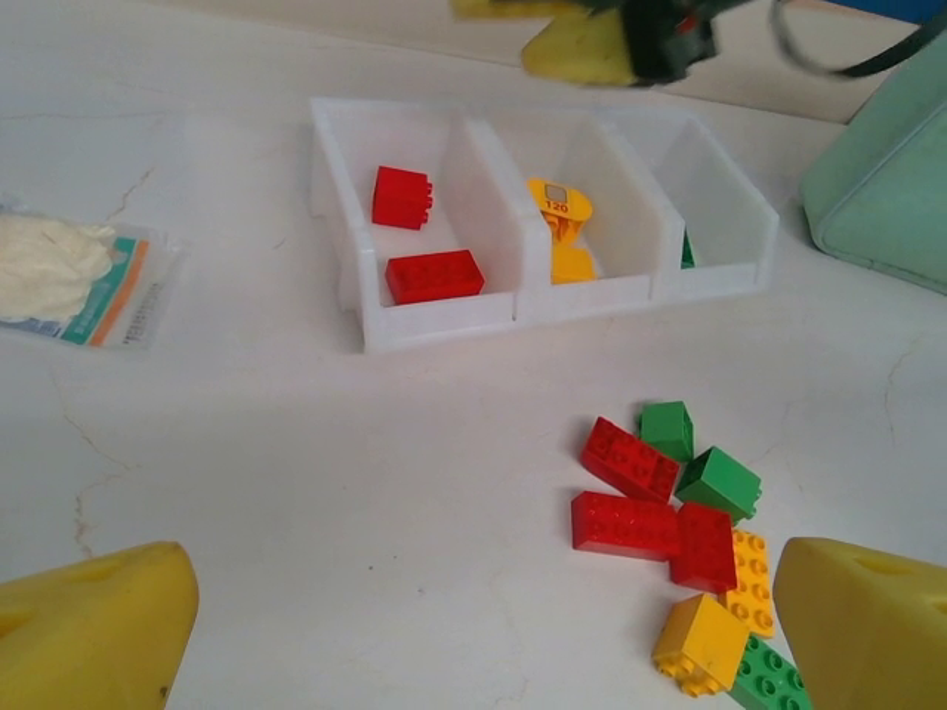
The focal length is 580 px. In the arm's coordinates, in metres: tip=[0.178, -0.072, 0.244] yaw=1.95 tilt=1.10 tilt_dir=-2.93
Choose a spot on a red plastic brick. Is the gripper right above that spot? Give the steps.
Red plastic brick: at (610, 524)
Where the gripper would land: (338, 702)
Offset right in the image ≈ 0.147 m
Offset up in the image ≈ 0.093 m
Image right, in the arm's axes = (cos(yaw), sin(yaw)) = (cos(1.95), sin(1.95)) = (-0.370, 0.929)
Image up, in the arm's axes = (-sin(yaw), cos(yaw)) = (-0.929, -0.370)
Move = offset right × image right + offset up × image up = 0.147 × (-0.370, 0.929) + 0.093 × (-0.929, -0.370) = (-0.141, 0.102) m
Target = tip + move = (0.178, -0.072) + (-0.141, 0.102) = (0.037, 0.030) m
Length of the move = √((-0.141)² + 0.102²) = 0.174 m
Lined up (within 0.02 m)? 0.174 ≥ 0.02, so no
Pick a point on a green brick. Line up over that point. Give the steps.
Green brick: at (718, 481)
Where the gripper would land: (338, 702)
Offset right in the image ≈ 0.223 m
Offset up in the image ≈ 0.124 m
Image right, in the arm's axes = (cos(yaw), sin(yaw)) = (cos(1.95), sin(1.95)) = (-0.370, 0.929)
Image up, in the arm's axes = (-sin(yaw), cos(yaw)) = (-0.929, -0.370)
Move = offset right × image right + offset up × image up = 0.223 × (-0.370, 0.929) + 0.124 × (-0.929, -0.370) = (-0.198, 0.161) m
Target = tip + move = (0.178, -0.072) + (-0.198, 0.161) = (-0.020, 0.089) m
Length of the move = √((-0.198)² + 0.161²) = 0.255 m
Lined up before the move (within 0.02 m)? 0.255 ≥ 0.02, so no
